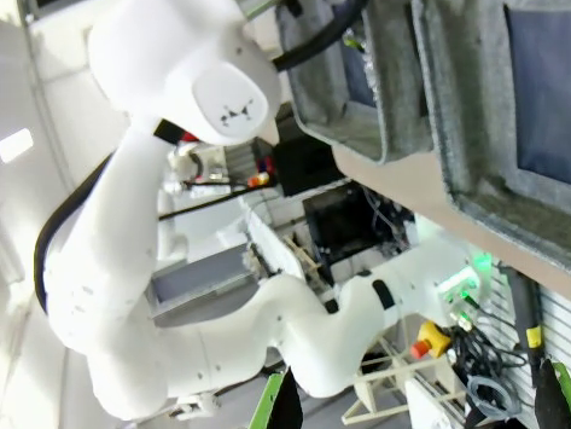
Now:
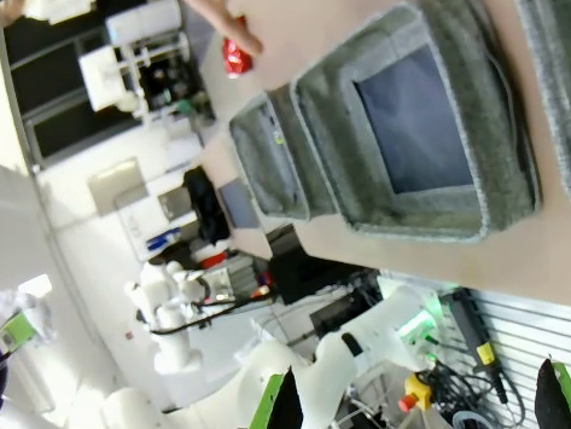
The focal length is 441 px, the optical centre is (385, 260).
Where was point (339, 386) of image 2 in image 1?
[364, 341]
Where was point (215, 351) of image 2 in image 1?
[199, 231]
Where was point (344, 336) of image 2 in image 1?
[376, 283]
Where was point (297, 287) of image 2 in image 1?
[301, 178]
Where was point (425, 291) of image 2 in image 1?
[477, 247]
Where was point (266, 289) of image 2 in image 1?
[265, 176]
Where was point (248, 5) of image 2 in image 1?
out of view
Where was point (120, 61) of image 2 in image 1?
out of view
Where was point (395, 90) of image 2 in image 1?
out of view
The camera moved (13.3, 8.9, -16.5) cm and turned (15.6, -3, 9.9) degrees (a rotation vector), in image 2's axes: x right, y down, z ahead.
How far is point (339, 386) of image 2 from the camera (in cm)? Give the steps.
Match in image 1: (364, 341)
Lens distortion: small
With the camera's turn undone = (364, 341) rotated by (-15.6, 3, -9.9) degrees = (413, 475)
Parallax in y = 475 − 386 = 89 px
Pixels from centre = 475 − 260 = 215 px
Depth = (focal length × move down − pixels from centre × move ahead) / parallax = (441 × 8.9 − 215 × (-16.5)) / 89 = (3924.9 − (-3547.5)) / 89 = 7472.4 / 89 = 84.0 cm
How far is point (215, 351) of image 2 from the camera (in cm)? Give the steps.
Match in image 1: (199, 231)
Lens distortion: too large to triangulate
Depth ≈ 264.9 cm
